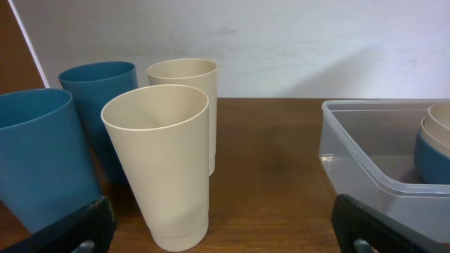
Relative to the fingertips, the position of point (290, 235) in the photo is lower.
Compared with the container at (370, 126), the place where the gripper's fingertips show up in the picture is lower.
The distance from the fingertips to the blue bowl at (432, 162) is 13.3in.
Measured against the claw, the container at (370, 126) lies right.
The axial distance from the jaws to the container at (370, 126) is 10.4in.
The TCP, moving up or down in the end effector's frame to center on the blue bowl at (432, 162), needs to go 4.0in down.
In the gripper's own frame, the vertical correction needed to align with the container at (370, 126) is 3.6in down.
